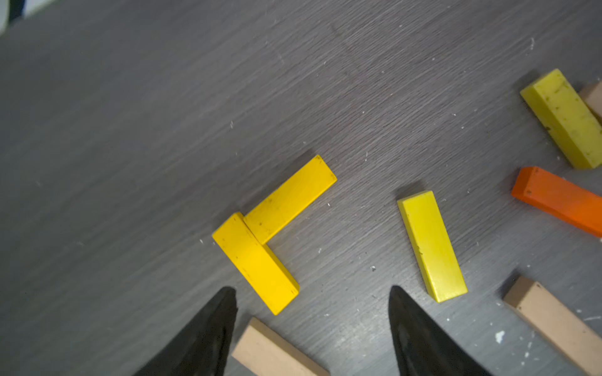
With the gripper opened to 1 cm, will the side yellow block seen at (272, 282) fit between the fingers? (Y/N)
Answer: N
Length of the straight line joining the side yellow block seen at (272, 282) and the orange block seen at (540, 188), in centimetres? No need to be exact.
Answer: I'd say 25 cm.
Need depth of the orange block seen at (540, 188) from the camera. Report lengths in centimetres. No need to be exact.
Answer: That's 19 cm.
